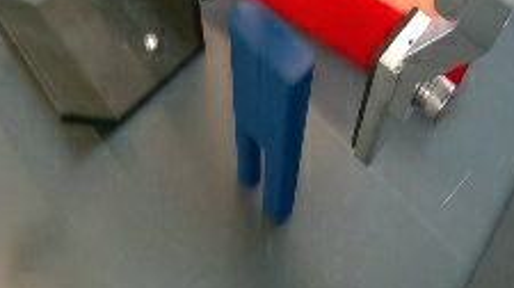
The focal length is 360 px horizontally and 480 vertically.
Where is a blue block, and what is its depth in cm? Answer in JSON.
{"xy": [272, 67], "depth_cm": 13.6}
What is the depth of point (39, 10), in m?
0.280
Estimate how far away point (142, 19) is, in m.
0.277
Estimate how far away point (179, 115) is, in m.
0.247
